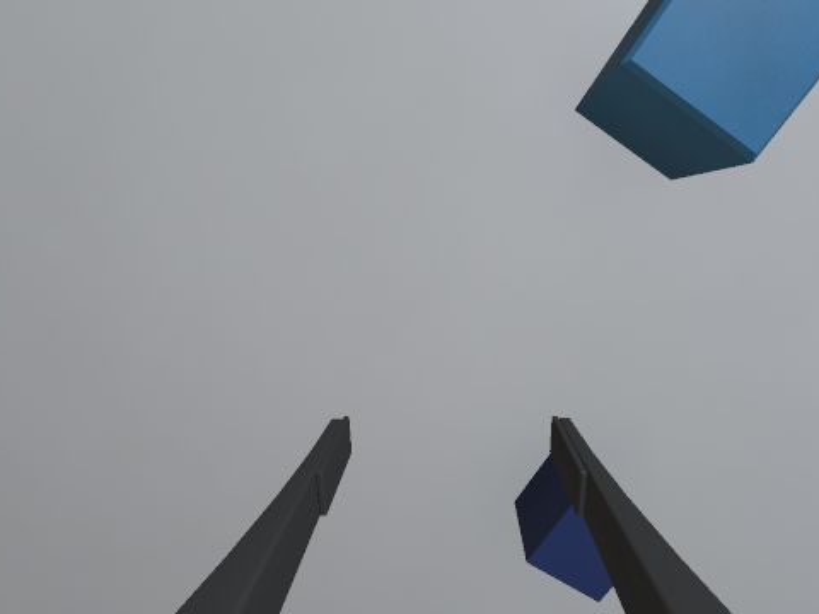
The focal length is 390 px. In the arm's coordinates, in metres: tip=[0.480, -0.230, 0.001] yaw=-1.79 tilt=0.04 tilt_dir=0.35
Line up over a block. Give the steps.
Block: at (715, 77)
Spot straight below the gripper: (453, 360)
Gap right in the picture ≈ 0.069 m
Gap up in the picture ≈ 0.092 m
Picture right, in the arm's axes = (cos(yaw), sin(yaw)) = (cos(-1.79), sin(-1.79)) = (-0.217, -0.976)
Picture up, in the arm's axes = (-sin(yaw), cos(yaw)) = (0.976, -0.217)
Move = gap right × picture right + gap up × picture up = 0.069 × (-0.217, -0.976) + 0.092 × (0.976, -0.217) = (0.075, -0.087) m
New position = tip + move = (0.480, -0.230) + (0.075, -0.087) = (0.555, -0.317) m
Length of the move = √(0.075² + (-0.087)²) = 0.115 m
Lined up to begin with (within 0.02 m)? 0.115 ≥ 0.02, so no
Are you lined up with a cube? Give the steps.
Cube: at (558, 534)
Spot straight below the gripper: (453, 360)
Gap right in the picture ≈ 0.038 m
Gap up in the picture ≈ -0.055 m
Picture right, in the arm's axes = (cos(yaw), sin(yaw)) = (cos(-1.79), sin(-1.79)) = (-0.217, -0.976)
Picture up, in the arm's axes = (-sin(yaw), cos(yaw)) = (0.976, -0.217)
Move = gap right × picture right + gap up × picture up = 0.038 × (-0.217, -0.976) + (-0.055) × (0.976, -0.217) = (-0.062, -0.025) m
New position = tip + move = (0.480, -0.230) + (-0.062, -0.025) = (0.418, -0.255) m
Length of the move = √((-0.062)² + (-0.025)²) = 0.067 m
Lined up (within 0.02 m)? 0.067 ≥ 0.02, so no
